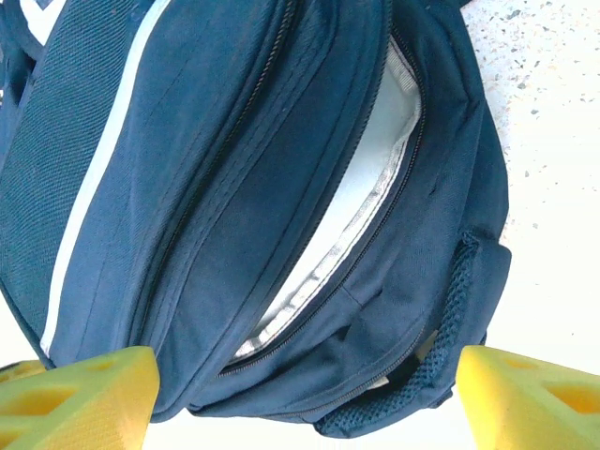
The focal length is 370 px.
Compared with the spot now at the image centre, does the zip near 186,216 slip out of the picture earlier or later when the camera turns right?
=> Earlier.
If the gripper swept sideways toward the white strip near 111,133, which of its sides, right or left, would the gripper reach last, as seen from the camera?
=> Left.
